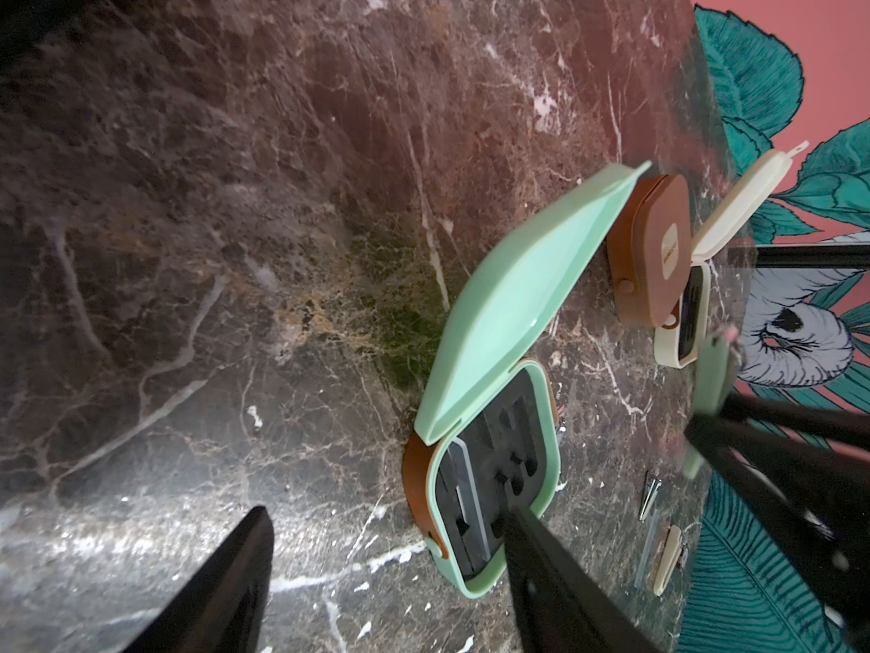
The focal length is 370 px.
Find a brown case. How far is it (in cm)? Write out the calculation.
Pixel: (651, 234)
Endpoints: (646, 179), (652, 326)
Size in pixels = √((652 - 646)² + (326 - 179)²) = 147 px
True size ≈ 11.8 cm
Depth = focal length × true size / size in pixels = 370 × 11.8 / 147 = 29.7 cm
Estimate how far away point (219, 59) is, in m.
0.121
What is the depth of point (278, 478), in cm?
14.7
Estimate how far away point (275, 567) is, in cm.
15.0
